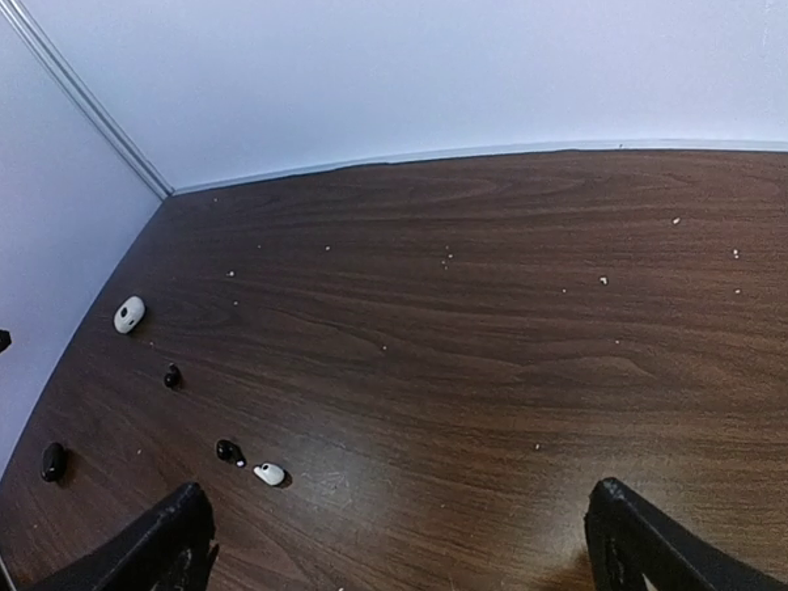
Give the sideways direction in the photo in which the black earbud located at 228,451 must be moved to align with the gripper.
Right
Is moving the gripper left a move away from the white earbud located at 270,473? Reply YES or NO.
NO
